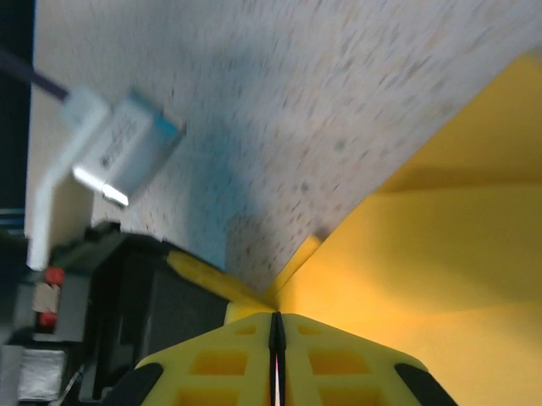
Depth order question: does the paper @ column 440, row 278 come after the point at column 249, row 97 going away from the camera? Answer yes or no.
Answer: No
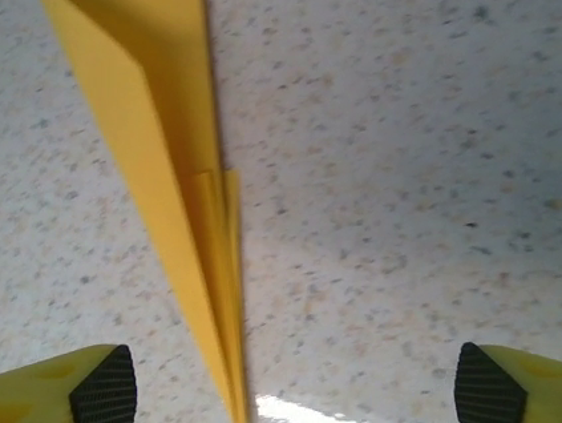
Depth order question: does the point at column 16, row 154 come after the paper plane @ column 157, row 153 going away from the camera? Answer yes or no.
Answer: Yes
